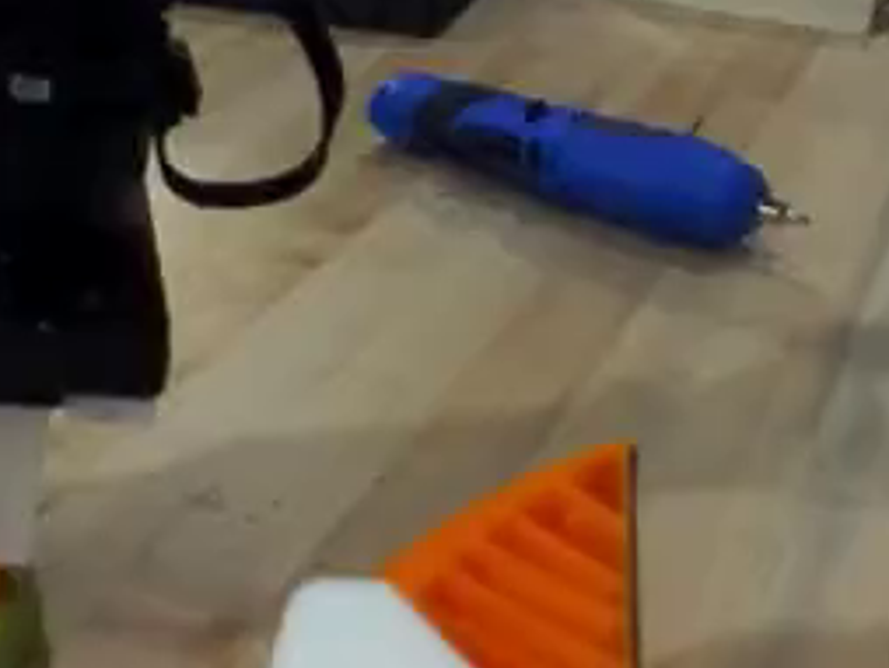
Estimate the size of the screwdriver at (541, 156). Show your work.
True span ≈ 21.5 cm
Endpoints: (374, 119), (801, 215)
Span in pixels = √((801 - 374)² + (215 - 119)²) = 438 px
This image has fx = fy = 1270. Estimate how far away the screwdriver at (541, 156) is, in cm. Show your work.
Depth = focal length × true span / span in pixels = 1270 × 21.5 / 438 = 62.3 cm
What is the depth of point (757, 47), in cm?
80.3
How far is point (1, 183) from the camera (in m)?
0.272
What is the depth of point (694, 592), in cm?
40.8
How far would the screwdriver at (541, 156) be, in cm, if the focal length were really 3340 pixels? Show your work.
Depth = focal length × true span / span in pixels = 3340 × 21.5 / 438 = 163.9 cm
